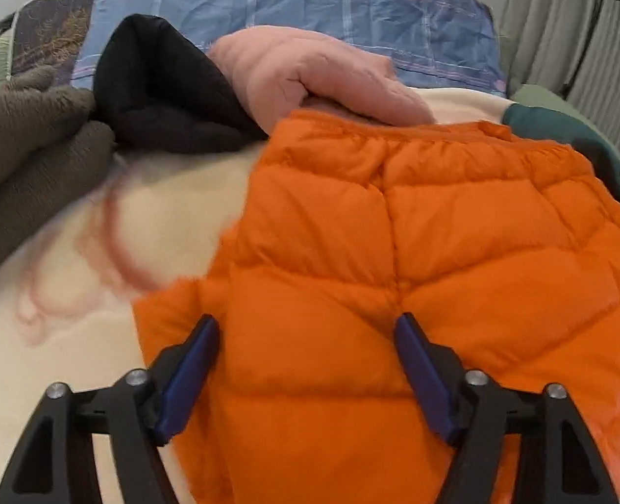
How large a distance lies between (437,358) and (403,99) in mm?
261

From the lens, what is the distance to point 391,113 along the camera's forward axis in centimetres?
27.1

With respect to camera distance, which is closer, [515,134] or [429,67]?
[515,134]

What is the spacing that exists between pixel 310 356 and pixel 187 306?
0.184 feet

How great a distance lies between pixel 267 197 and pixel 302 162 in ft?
0.09

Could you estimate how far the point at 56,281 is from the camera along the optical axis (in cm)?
15.0

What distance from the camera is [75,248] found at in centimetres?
16.9

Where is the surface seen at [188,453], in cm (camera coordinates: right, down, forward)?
(-4.6, 7.8, 8.9)

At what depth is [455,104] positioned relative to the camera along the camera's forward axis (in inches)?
22.32

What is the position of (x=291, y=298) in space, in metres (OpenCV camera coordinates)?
(-0.007, 0.017, 0.110)

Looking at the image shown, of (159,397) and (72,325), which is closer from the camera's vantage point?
(159,397)

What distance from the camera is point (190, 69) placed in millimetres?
219

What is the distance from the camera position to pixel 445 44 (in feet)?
2.65

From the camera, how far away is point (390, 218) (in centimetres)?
13.3

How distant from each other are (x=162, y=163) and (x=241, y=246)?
0.18 m

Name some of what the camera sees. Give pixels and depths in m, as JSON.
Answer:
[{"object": "cream blanket", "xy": [62, 272], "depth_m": 0.155}, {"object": "black garment", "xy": [160, 90], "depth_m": 0.218}, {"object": "orange quilted puffer jacket", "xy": [405, 247], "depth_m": 0.124}, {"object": "blue checked sheet", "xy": [307, 2], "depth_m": 0.698}]

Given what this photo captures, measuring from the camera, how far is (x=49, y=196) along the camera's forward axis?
173 mm

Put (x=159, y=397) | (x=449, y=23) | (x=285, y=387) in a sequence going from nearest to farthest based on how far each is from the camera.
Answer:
(x=159, y=397) < (x=285, y=387) < (x=449, y=23)
